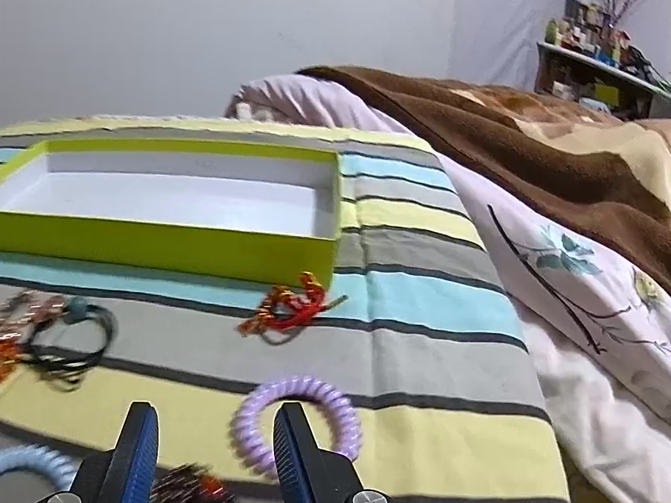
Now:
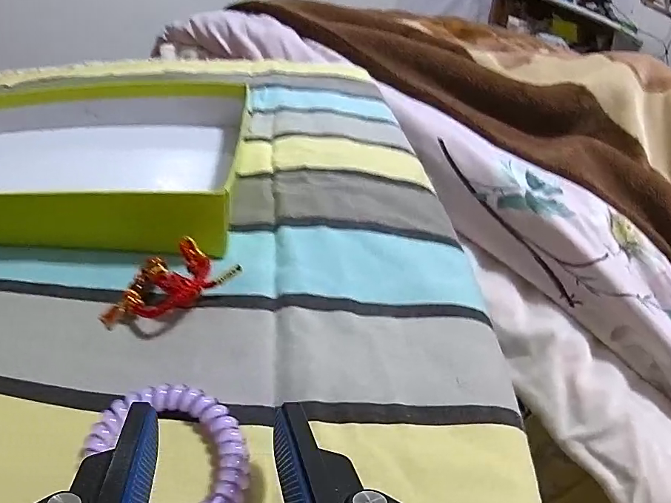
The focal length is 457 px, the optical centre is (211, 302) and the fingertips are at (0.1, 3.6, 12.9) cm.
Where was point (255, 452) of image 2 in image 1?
[365, 426]
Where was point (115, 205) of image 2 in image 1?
[235, 241]
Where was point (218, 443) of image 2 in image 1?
[337, 417]
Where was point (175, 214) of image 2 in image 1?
[295, 253]
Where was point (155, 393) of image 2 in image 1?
[290, 380]
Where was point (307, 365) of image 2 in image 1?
[396, 369]
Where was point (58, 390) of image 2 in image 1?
[207, 378]
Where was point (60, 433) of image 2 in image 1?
[214, 410]
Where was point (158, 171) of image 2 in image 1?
[264, 218]
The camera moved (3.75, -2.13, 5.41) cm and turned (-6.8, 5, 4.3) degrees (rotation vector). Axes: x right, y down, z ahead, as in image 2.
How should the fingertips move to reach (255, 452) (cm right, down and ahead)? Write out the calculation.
Same point in image 1: (365, 426)
Lens distortion: small
With the camera's turn undone = (365, 426) rotated by (6.8, -5, -4.3) degrees = (325, 357)
Disparity in y = 357 - 452 = -95 px
Pixels from centre = 357 - 302 = 55 px
Depth = (focal length * move down - pixels from centre * move ahead) / disparity = (457 * (-2.13) - 55 * 5.41) / (-95) = (-973.41 - 297.55) / (-95) = -1270.96 / (-95) = 13.4 cm
Right of the camera ≈ 1.3 cm
Down from the camera ≈ 4.6 cm
From the fingertips = (right, down, depth) - fingertips = (1.3, 4.6, 13.4) - (0.1, 3.6, 12.9) = (1.2, 1.0, 0.5) cm
If I closed now, would that point be between the fingertips? maybe
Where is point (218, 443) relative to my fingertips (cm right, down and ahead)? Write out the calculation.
Same point in image 1: (337, 417)
Lens distortion: small
With the camera's turn undone = (337, 417) rotated by (6.8, -5, -4.3) degrees = (299, 351)
Disparity in y = 351 - 443 = -92 px
Pixels from centre = 351 - 302 = 49 px
Depth = (focal length * move down - pixels from centre * move ahead) / disparity = (457 * (-2.13) - 49 * 5.41) / (-92) = (-973.41 - 265.09) / (-92) = -1238.5 / (-92) = 13.5 cm
Right of the camera = (x - centre x) * depth / focal length = (218 - 211) * 13.5 / 457 = 0.2 cm
Down from the camera = (y - centre y) * depth / focal length = (443 - 302) * 13.5 / 457 = 4.2 cm
From the fingertips = (right, down, depth) - fingertips = (0.2, 4.2, 13.5) - (0.1, 3.6, 12.9) = (0.1, 0.6, 0.6) cm
If I closed now, would that point be between the fingertips? yes
